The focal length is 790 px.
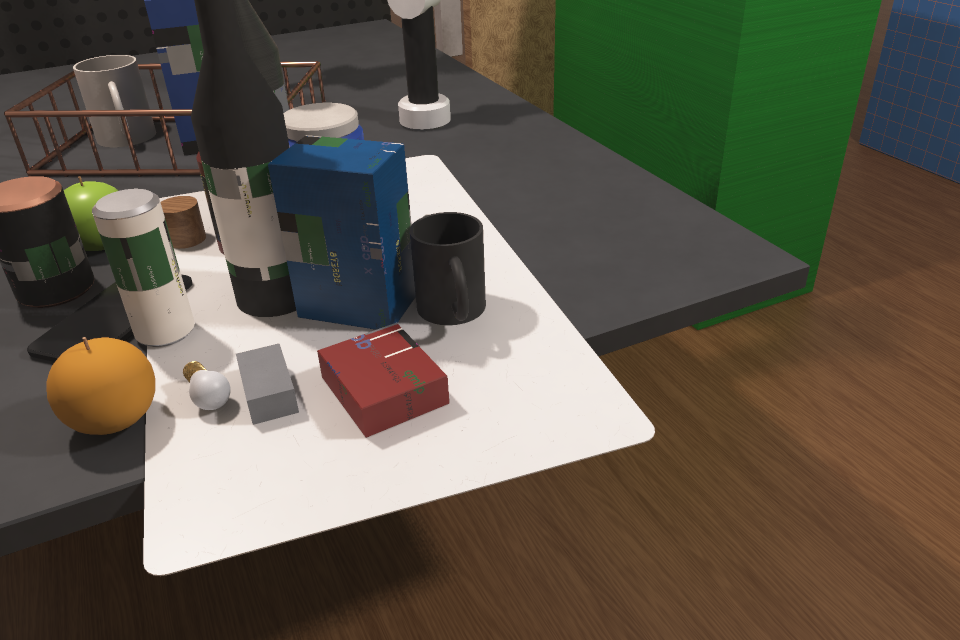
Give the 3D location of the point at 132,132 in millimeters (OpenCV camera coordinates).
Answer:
(-498, -269, 1126)

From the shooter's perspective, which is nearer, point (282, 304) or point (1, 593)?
point (282, 304)

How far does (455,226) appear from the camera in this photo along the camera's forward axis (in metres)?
0.73

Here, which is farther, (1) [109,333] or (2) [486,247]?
(2) [486,247]

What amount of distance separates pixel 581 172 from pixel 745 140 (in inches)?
26.37

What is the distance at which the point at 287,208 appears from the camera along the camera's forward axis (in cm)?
67.2

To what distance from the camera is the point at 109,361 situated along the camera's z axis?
1.901 ft

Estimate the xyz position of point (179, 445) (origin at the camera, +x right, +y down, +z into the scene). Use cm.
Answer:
(-22.9, 9.5, 59.7)

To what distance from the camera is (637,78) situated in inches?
66.79

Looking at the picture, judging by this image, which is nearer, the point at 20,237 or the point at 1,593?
the point at 20,237

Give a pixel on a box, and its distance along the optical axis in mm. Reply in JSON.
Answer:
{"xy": [383, 378], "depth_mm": 610}

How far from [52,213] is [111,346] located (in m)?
0.22

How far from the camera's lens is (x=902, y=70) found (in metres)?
2.39

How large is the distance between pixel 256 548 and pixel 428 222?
0.33 metres

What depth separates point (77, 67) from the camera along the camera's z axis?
43.42 inches

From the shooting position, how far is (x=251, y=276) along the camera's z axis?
0.72 m

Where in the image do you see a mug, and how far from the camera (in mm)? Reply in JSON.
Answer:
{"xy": [114, 96], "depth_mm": 1063}

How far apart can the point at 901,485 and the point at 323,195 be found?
3.830 feet

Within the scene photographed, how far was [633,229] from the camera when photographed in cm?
86.6
